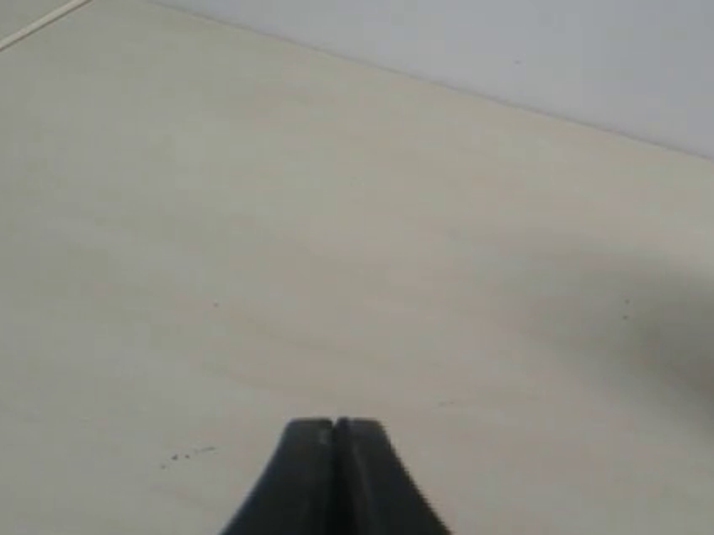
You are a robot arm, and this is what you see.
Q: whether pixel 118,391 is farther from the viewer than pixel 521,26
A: no
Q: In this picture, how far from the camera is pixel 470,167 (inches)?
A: 23
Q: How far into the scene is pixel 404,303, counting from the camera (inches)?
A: 17
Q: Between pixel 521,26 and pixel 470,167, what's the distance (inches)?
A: 6
